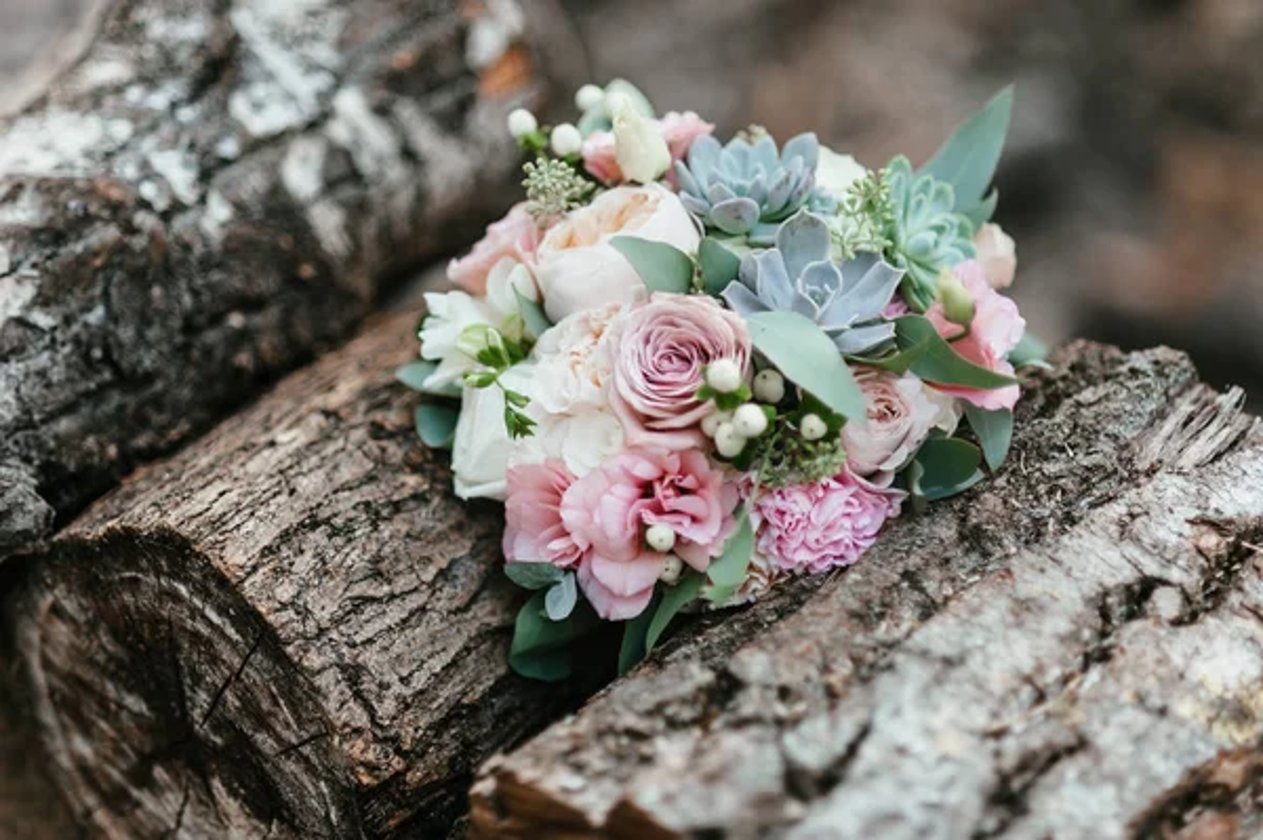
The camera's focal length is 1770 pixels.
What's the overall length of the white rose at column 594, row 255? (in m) Around 0.069 meters, longest side.
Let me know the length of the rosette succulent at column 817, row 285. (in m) Best guess, 0.066 meters.
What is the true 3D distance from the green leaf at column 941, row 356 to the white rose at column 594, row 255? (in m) Somewhere around 0.149 meters.
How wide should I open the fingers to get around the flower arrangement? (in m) My estimate is 0.244 meters.
